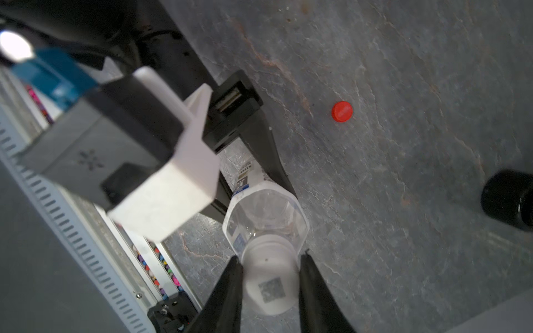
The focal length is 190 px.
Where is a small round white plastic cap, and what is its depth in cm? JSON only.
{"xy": [271, 281], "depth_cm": 8.8}
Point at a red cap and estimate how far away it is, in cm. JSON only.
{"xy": [343, 110], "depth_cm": 28.4}
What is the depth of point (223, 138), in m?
0.132
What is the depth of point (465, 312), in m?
0.383
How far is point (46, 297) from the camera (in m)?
0.309
